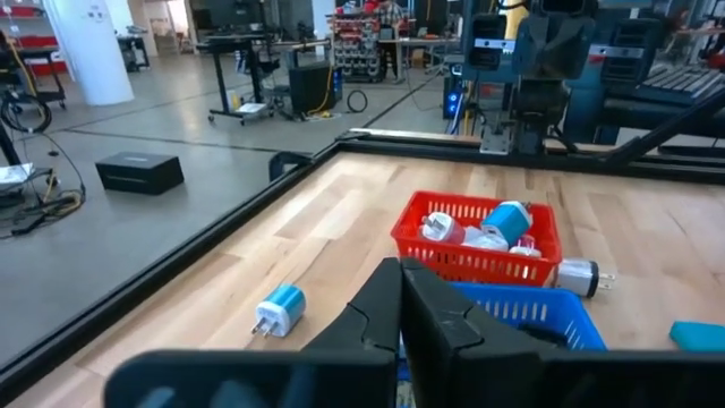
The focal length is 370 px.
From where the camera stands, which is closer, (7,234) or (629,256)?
(629,256)

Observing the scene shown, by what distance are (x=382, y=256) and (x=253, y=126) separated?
389.1 centimetres

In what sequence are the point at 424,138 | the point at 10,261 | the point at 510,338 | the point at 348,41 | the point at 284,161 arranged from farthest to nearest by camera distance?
the point at 348,41, the point at 10,261, the point at 424,138, the point at 284,161, the point at 510,338

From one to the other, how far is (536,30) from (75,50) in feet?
18.655

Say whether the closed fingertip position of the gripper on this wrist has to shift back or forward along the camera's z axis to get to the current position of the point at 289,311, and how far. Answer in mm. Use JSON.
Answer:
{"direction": "forward", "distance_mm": 203}

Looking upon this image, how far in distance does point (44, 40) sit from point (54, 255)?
14.623ft

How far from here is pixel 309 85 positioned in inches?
162.43

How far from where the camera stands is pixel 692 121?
555 millimetres

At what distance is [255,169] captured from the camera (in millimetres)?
2953

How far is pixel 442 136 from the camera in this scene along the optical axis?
77.0cm

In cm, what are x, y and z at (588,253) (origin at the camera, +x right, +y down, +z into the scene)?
(25.1, 5.2, 41.2)

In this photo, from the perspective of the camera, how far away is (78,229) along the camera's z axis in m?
2.228

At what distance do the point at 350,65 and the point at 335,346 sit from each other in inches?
215.82

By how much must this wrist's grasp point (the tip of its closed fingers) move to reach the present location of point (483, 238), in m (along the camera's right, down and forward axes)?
(0.108, 0.012, 0.261)

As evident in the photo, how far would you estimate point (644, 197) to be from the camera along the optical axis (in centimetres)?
53.1

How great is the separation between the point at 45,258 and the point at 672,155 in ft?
8.641

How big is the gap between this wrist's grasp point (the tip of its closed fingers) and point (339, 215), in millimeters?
403

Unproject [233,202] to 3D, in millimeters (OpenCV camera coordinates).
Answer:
(-877, -35, 2438)

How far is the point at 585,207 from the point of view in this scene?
50.8 centimetres

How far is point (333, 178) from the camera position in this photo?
62.7 cm

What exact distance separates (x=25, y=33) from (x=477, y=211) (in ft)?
21.462

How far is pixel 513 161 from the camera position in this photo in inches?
25.73

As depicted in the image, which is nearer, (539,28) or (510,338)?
(510,338)

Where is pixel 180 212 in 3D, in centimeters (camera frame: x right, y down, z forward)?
(-119.4, 3.2, 235.6)

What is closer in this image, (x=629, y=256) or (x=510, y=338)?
(x=510, y=338)

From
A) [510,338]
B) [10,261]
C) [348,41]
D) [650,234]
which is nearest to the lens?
[510,338]

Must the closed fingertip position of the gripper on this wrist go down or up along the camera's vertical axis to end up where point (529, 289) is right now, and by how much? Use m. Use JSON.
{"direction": "down", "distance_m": 0.043}
